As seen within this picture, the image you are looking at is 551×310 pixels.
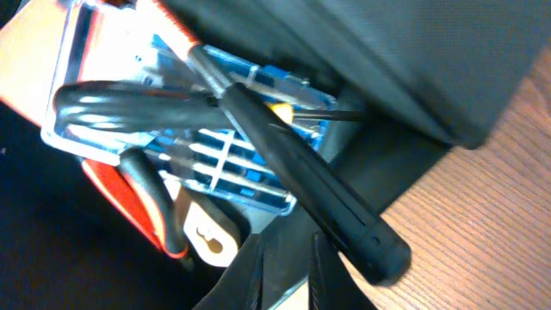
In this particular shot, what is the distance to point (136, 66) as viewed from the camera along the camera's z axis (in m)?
0.136

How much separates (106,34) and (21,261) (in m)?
0.123

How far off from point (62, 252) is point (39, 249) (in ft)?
0.036

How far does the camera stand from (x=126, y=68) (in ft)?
0.447

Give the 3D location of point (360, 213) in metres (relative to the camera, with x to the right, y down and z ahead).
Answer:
(0.025, 0.017, 0.078)

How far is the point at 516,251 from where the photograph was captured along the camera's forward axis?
0.588 feet

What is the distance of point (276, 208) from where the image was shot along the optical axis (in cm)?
15.6

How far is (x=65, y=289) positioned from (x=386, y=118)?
19.3cm

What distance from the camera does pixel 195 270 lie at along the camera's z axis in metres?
0.188

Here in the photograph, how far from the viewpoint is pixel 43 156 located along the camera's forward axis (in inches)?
7.00

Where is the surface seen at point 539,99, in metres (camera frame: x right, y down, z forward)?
(0.147, -0.030, 0.153)

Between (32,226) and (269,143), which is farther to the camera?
(32,226)

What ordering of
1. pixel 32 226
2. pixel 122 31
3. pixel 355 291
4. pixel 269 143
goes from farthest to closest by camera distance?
pixel 32 226 > pixel 122 31 > pixel 269 143 > pixel 355 291

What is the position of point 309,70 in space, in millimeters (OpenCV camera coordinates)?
(20, -46, 155)

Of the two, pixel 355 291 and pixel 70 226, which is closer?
pixel 355 291

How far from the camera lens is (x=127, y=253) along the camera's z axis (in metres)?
0.180

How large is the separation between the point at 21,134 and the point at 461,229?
28.6 centimetres

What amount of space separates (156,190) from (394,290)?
0.171 meters

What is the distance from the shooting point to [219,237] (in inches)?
6.67

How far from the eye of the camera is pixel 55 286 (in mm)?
143

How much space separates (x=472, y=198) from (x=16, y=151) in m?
0.289

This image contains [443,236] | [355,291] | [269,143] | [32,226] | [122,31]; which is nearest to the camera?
[355,291]

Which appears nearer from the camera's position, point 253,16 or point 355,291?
point 355,291
